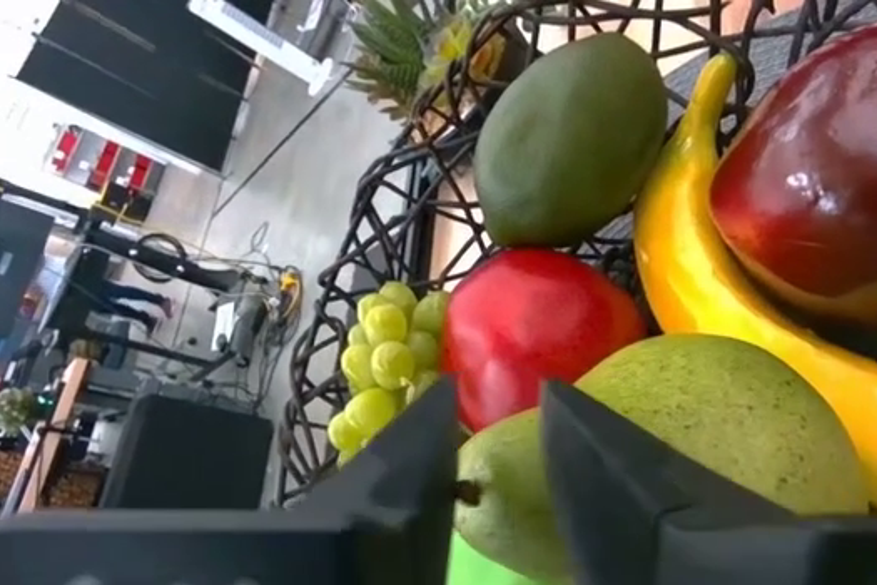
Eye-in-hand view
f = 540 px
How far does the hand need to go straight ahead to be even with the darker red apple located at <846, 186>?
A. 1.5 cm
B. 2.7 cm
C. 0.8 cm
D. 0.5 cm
B
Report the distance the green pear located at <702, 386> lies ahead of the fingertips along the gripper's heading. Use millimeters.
7 mm
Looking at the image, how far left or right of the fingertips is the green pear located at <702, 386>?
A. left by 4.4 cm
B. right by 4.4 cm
B
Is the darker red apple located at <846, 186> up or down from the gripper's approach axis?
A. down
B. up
B
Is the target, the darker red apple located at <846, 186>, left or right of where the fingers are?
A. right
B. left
A
